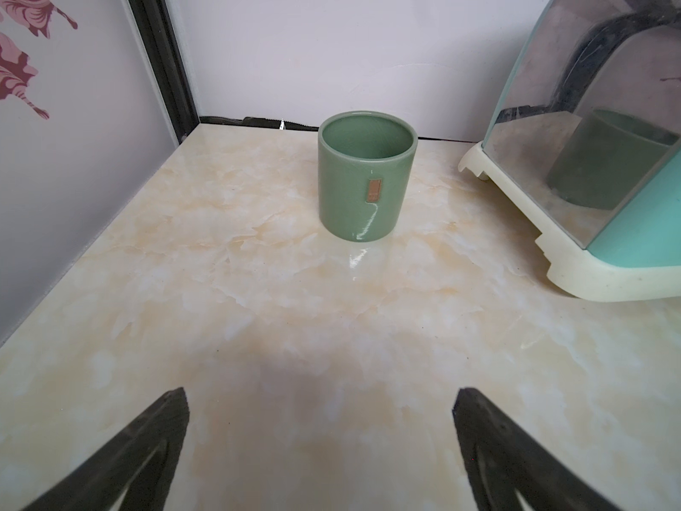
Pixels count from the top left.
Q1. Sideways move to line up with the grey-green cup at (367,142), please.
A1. Probably 46 millimeters to the right.

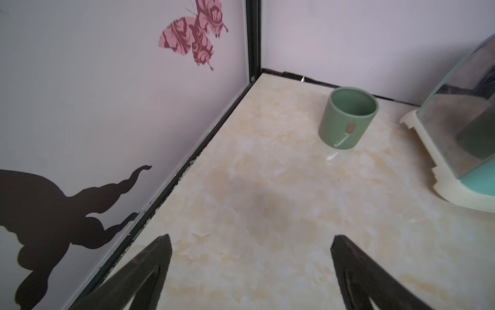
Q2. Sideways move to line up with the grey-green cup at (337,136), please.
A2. Probably 161 millimeters to the right.

